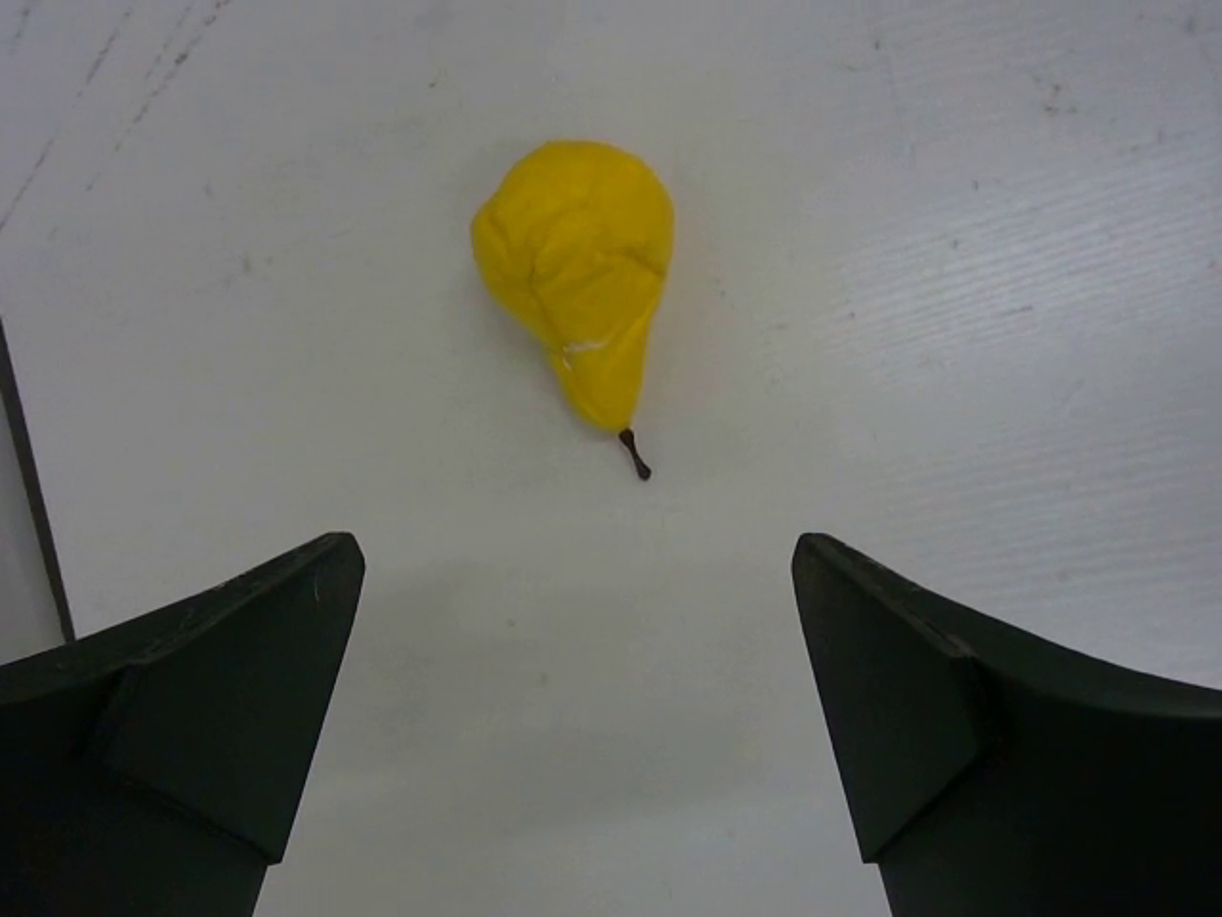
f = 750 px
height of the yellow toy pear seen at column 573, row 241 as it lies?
About 5.9 cm.
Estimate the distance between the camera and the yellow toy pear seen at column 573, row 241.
About 21.6 cm.
